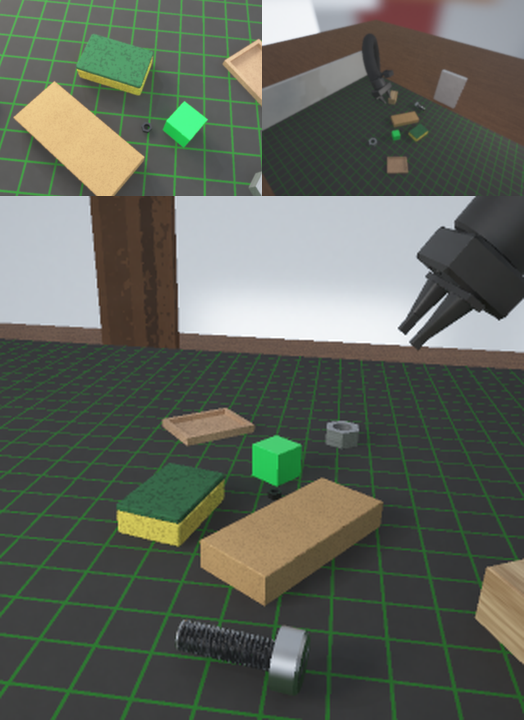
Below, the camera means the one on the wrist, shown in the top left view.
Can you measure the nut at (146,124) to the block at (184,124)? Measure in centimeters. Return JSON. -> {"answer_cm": 5.7}
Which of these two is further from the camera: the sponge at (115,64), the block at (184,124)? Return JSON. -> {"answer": "sponge"}
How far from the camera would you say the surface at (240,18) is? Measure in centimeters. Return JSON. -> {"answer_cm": 42.1}
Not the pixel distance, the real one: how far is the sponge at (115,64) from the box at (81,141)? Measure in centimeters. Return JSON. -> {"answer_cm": 11.7}
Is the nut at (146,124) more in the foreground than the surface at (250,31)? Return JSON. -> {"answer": true}
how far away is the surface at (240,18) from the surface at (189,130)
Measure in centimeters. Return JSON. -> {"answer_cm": 24.5}
